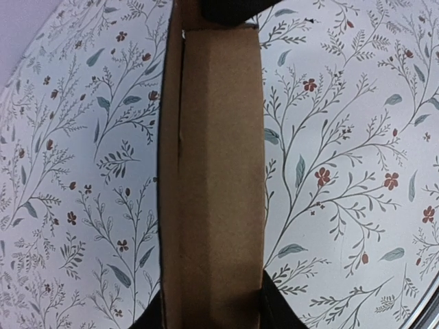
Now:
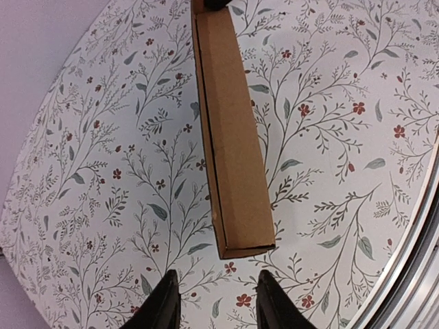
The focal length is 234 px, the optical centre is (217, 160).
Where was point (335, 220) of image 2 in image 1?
[331, 315]
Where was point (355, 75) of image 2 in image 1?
[395, 133]
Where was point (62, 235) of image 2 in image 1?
[19, 267]
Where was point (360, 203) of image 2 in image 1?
[364, 298]
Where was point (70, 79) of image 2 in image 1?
[28, 74]
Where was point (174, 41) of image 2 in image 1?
[153, 40]
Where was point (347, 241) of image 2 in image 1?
out of view
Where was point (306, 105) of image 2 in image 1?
[326, 171]
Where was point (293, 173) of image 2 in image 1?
[294, 261]
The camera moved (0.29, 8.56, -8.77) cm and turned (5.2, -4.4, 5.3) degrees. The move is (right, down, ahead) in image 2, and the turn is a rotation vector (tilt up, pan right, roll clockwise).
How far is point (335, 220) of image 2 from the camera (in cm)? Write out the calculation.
Same point in image 1: (331, 315)
Lens distortion: too large to triangulate
Depth: about 24.0 cm
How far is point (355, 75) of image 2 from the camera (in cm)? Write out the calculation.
Same point in image 1: (395, 133)
Lens distortion: too large to triangulate
Depth: about 26.2 cm
